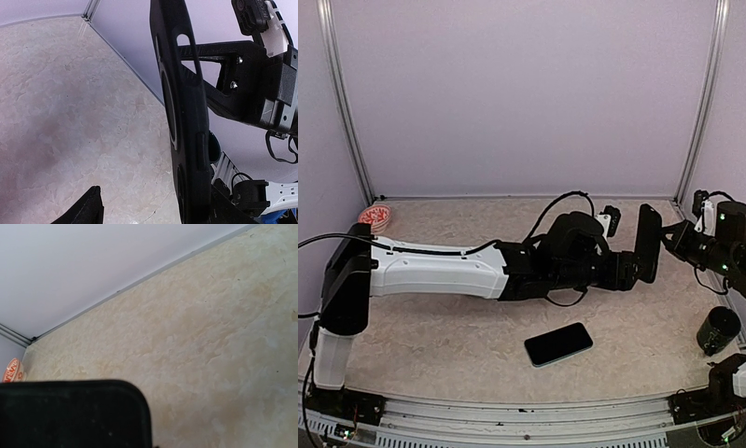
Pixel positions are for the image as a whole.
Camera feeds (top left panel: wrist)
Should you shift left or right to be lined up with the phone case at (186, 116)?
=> I'm going with right.
